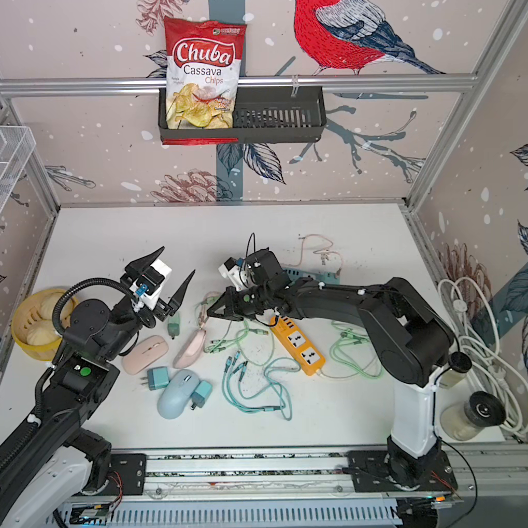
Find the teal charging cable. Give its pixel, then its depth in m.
(273, 397), 0.849 m
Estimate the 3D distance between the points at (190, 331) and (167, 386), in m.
0.148
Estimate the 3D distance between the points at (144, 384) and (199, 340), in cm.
15.9
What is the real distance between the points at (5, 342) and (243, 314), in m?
0.638
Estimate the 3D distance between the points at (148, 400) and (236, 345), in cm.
23.9
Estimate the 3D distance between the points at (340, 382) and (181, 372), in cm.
36.8
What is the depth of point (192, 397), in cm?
82.2
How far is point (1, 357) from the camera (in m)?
0.964
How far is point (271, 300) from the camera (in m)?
0.765
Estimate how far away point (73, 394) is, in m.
0.542
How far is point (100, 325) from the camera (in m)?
0.533
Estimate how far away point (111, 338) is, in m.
0.568
